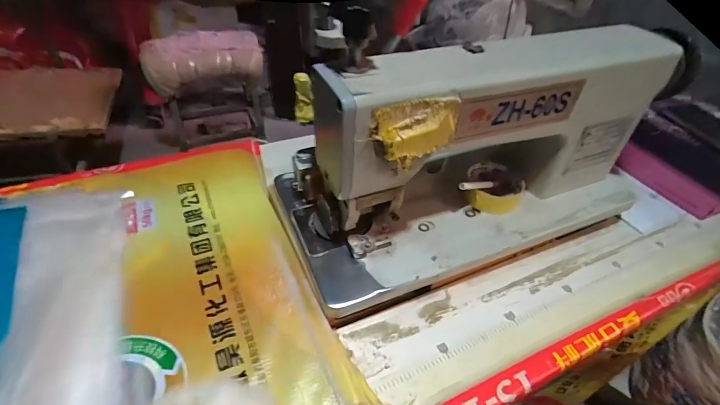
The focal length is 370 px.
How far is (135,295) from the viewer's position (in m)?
0.401

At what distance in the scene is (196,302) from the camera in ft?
1.324

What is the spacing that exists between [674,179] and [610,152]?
23.1 cm

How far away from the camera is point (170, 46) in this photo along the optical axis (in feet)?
4.656

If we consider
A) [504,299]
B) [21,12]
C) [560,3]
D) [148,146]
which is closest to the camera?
[504,299]

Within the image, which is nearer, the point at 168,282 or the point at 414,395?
the point at 414,395

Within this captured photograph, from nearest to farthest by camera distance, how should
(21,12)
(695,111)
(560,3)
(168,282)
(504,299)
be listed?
(168,282) < (504,299) < (695,111) < (560,3) < (21,12)

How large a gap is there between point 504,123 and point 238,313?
352mm

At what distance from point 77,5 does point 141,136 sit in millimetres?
608

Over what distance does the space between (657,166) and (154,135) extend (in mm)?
2122

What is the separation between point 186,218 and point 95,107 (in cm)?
140.8

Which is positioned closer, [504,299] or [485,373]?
[485,373]

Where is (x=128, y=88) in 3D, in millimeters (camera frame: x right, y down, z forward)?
(-1144, -566, 1867)

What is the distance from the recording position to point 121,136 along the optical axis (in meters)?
1.948

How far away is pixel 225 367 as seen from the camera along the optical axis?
14.08 inches

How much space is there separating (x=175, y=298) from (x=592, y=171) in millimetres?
581

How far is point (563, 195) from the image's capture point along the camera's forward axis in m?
0.527

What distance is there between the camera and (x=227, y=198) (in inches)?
20.63

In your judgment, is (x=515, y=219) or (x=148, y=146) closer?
(x=515, y=219)

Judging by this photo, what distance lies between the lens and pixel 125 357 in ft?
1.169

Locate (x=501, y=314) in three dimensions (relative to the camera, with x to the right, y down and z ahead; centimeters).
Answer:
(17.4, 13.7, 45.1)

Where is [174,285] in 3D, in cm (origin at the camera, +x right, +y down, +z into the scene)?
(-20.6, 9.2, 41.6)

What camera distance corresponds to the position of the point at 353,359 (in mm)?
399
